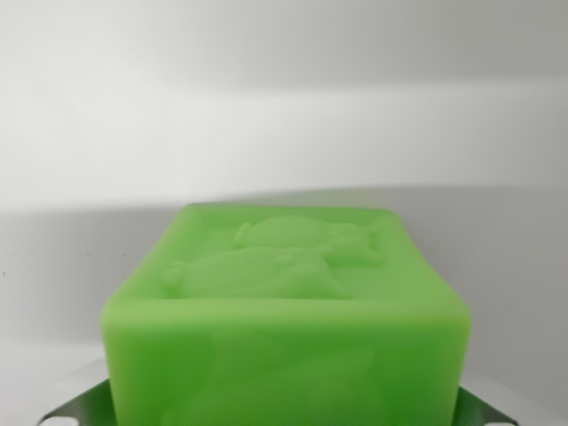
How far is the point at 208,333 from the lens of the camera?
0.073m

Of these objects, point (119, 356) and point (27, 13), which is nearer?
point (119, 356)

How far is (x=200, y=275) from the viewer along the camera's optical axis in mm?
83

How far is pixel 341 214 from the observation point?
10.9 cm

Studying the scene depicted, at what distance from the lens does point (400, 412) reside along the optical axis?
81mm

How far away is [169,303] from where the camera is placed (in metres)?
0.075

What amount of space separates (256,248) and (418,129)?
0.154 feet

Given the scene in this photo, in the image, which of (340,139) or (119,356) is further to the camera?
(340,139)

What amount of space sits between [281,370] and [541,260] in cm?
7.6

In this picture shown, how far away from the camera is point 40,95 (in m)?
0.105

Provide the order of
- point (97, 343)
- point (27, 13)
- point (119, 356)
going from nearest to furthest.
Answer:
point (119, 356) → point (27, 13) → point (97, 343)

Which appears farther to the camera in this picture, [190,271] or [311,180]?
[311,180]

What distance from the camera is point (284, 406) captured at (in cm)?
7.9

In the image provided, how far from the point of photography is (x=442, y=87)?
0.102 meters

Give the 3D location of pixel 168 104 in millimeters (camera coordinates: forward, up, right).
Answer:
(104, 25, -28)

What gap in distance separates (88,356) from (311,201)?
74mm

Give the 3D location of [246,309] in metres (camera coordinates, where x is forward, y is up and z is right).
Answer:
(0.074, -0.016, -0.007)

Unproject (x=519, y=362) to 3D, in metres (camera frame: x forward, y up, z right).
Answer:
(0.121, -0.040, 0.061)

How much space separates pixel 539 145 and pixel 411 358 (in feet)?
0.205

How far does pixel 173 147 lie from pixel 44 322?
59 mm

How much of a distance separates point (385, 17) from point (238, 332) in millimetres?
73

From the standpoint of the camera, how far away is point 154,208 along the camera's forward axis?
0.363ft

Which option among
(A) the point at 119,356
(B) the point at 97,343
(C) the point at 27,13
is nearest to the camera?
(A) the point at 119,356
